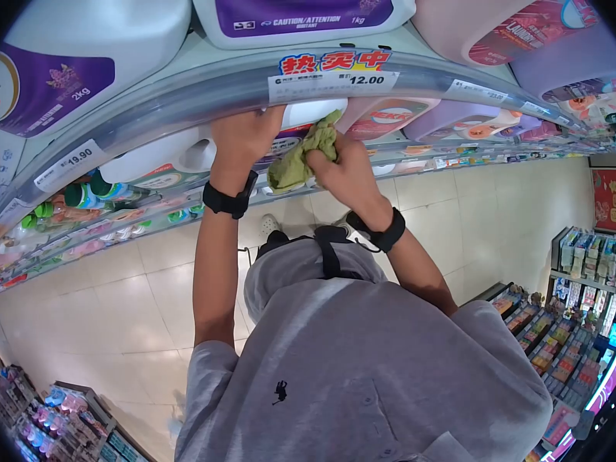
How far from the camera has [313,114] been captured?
0.291m

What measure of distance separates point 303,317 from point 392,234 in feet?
0.546

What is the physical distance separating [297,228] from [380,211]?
1.192 metres

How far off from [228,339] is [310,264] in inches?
8.35

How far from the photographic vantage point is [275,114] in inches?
8.78

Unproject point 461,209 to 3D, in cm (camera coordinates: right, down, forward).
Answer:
(130.1, -18.7, 169.4)

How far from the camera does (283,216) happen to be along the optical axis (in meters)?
1.428

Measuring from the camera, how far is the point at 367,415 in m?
0.166

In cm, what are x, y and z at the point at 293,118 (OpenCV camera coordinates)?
(-1.9, -14.2, 27.6)

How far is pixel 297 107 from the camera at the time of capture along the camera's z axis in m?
0.258

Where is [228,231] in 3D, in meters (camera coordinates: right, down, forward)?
(-0.103, 0.001, 0.297)

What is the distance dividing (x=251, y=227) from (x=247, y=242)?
3.74 inches

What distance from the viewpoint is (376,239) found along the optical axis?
318 millimetres

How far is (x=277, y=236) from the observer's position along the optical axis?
131.7 centimetres

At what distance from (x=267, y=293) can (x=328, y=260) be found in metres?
0.130

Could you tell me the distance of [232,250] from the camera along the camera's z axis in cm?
31.3

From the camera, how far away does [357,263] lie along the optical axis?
478 mm

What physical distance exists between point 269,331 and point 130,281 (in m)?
1.534
